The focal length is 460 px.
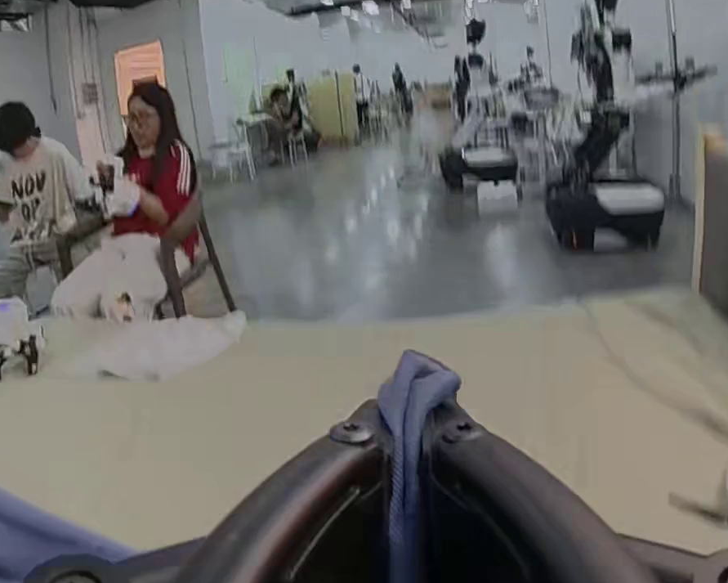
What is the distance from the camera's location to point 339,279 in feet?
9.082

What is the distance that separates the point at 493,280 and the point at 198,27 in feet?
20.864

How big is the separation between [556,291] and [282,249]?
201.5 centimetres

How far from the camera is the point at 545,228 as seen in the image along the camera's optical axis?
2951 mm

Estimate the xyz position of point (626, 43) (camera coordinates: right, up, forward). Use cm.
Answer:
(135.7, 124.3, 189.5)

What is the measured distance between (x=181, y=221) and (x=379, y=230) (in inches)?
80.61

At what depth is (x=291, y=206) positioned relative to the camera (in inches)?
179.91

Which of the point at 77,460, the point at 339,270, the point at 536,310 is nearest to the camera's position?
the point at 77,460

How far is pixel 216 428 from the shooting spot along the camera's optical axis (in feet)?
2.689

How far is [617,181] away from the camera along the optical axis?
8.060ft

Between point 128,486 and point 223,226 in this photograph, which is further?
point 223,226

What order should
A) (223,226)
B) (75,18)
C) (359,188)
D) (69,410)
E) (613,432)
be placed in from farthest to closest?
(75,18) > (359,188) > (223,226) > (69,410) > (613,432)

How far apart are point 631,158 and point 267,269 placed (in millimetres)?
3413

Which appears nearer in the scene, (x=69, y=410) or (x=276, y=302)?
(x=69, y=410)

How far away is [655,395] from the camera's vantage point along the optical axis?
69.3 centimetres

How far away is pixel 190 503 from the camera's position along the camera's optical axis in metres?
0.656

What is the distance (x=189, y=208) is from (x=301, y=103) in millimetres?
5844

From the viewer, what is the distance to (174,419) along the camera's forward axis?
2.787 feet

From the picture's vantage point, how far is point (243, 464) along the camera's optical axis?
73.4 centimetres

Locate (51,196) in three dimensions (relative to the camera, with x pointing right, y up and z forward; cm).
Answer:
(-153.4, 38.0, 192.0)

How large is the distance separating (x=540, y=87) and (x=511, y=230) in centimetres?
163.0

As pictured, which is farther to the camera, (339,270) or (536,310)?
(339,270)

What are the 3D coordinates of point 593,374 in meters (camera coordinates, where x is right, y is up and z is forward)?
(0.419, -0.168, 0.793)
